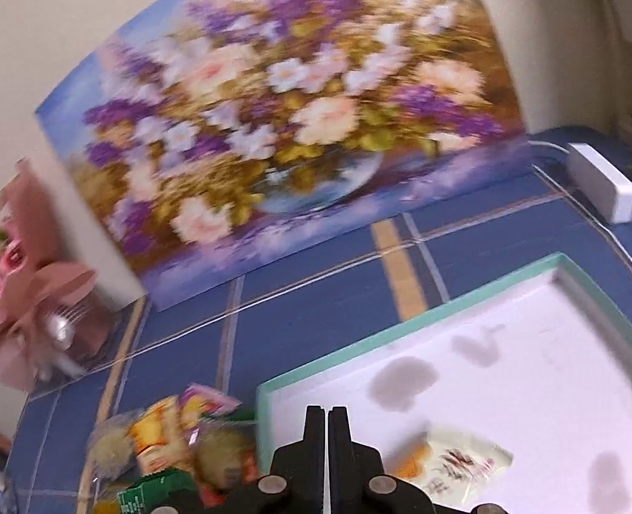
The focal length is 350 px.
Give me the depth of the green packet at pixel column 145, row 494. Measure in centimeters.
13.1 centimetres
How far is the pale packet at pixel column 450, row 468 from me, looking through this camera? Measure in centimeters.
17.3 centimetres
Give me the range from the camera to the flower painting at pixel column 293, row 122. Measure in centimeters.
39.2 centimetres
As seen in the photo, which lies farther from the camera: the white adapter block at pixel column 601, row 182 or the spot at pixel column 208, row 484?
The white adapter block at pixel column 601, row 182
how far is it the flower painting at pixel column 293, row 122 to the green packet at pixel column 145, row 494
Measure in centimeters.
38.5 centimetres
the spot at pixel column 463, row 337 vs the spot at pixel column 229, row 185, which is further away
The spot at pixel column 229, row 185
I need to know which is nearer the camera, the spot at pixel column 63, row 242 or the spot at pixel column 400, row 58.
The spot at pixel column 400, row 58
